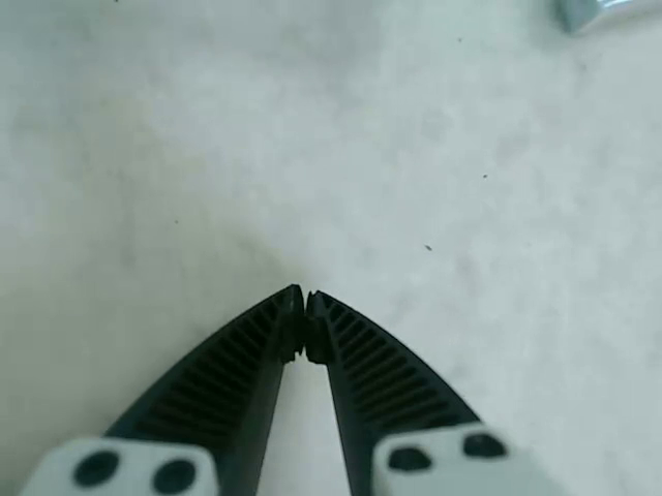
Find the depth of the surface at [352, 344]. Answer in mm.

~109 mm.

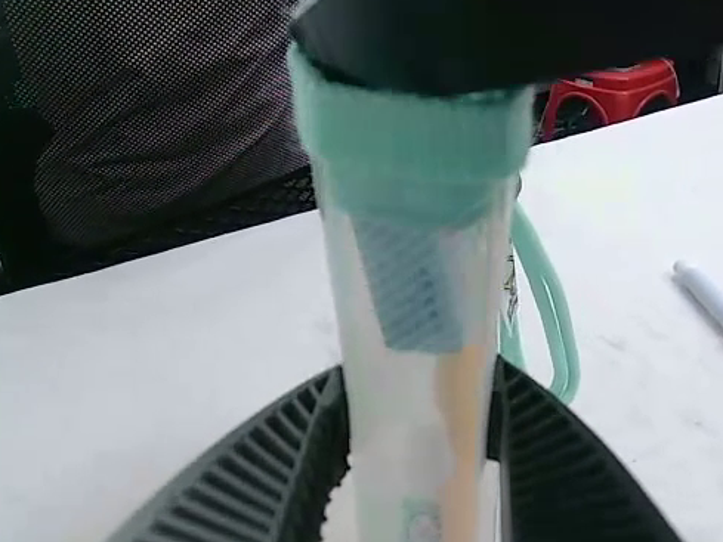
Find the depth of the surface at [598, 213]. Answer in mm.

~503 mm.

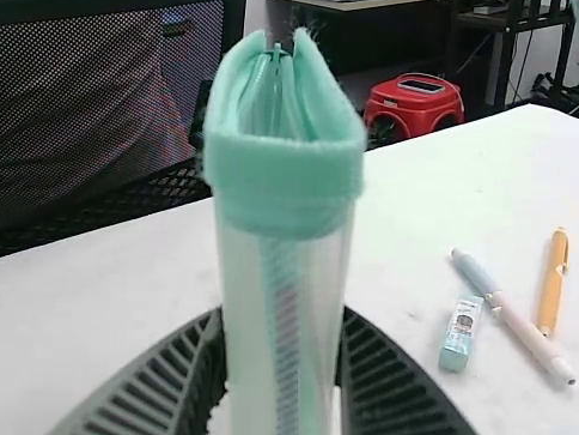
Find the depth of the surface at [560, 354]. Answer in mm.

~340 mm.

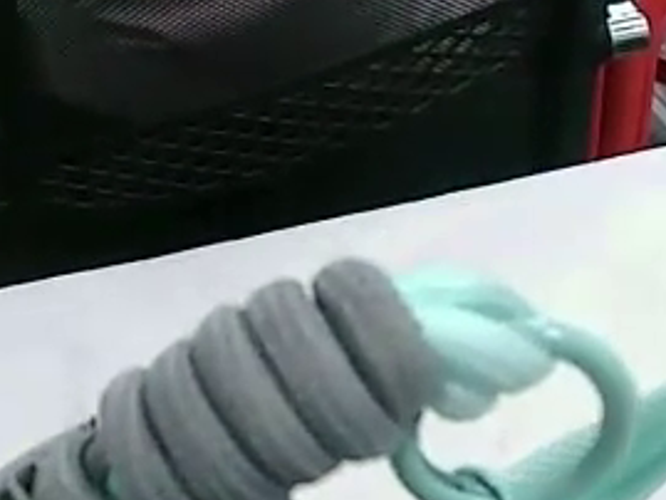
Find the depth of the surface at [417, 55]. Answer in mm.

~857 mm.

